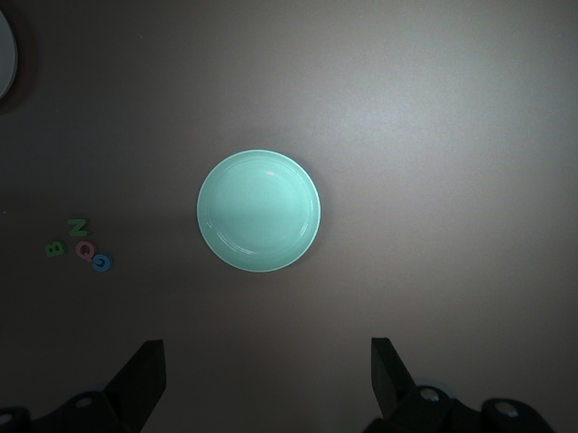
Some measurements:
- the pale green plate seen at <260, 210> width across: 200 mm
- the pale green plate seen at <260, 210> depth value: 581 mm
